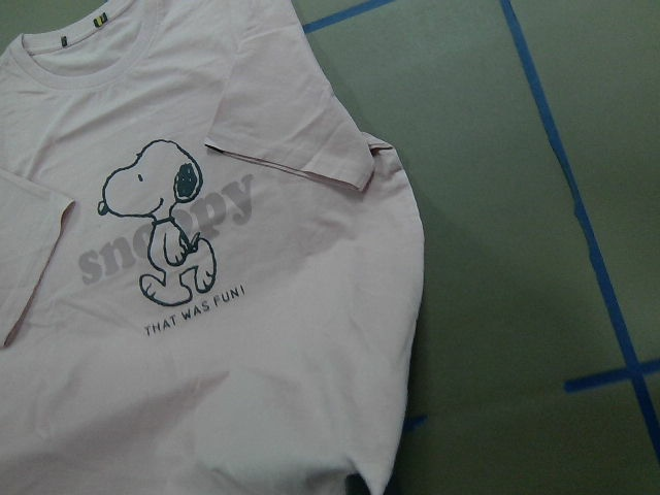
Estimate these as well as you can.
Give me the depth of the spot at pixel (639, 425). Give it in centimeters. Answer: 40.1
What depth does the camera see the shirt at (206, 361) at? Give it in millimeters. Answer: 461
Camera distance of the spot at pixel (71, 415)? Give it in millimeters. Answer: 479
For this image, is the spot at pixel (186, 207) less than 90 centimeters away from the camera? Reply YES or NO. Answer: YES
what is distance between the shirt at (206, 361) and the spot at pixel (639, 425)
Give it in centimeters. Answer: 38.8
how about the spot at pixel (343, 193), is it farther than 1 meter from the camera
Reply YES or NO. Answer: NO
